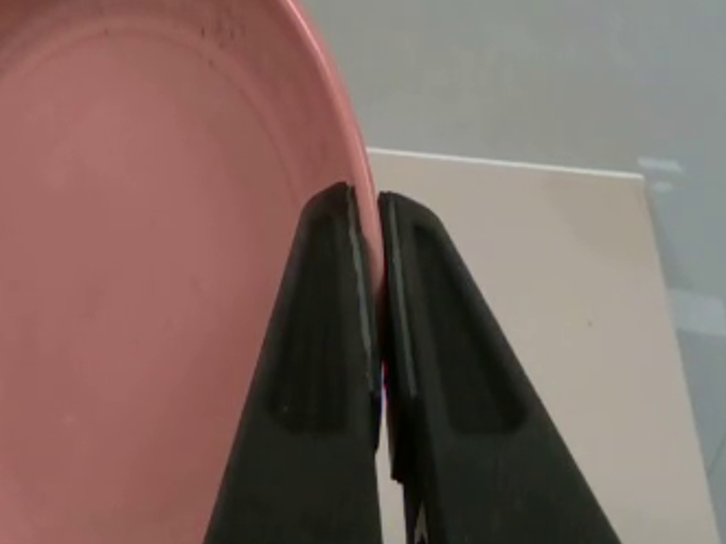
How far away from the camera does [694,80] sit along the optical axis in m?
0.620

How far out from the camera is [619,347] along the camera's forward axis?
1.896ft

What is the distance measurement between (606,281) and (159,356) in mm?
528

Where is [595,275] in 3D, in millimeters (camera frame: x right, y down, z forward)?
(199, 2, 636)

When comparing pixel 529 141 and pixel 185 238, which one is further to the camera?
pixel 529 141

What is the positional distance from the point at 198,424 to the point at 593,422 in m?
0.408

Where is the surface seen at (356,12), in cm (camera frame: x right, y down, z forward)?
(-0.7, -23.8, 64.4)

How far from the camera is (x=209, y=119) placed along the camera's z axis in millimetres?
156

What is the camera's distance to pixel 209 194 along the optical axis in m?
0.158

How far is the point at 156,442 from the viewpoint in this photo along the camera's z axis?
0.540 ft

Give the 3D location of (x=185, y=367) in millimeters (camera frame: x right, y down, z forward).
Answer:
(-40, 21, 162)

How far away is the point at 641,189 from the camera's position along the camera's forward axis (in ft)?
2.271

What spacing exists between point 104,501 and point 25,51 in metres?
0.117

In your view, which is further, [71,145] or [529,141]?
[529,141]

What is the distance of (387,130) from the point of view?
71.1 cm

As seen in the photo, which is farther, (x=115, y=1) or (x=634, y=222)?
(x=634, y=222)

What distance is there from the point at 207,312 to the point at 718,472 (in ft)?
2.908

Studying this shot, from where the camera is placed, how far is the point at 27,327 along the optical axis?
0.609ft

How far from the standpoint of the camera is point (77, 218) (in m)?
0.177

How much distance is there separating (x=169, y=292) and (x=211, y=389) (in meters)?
0.025

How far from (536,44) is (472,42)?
5.5 centimetres
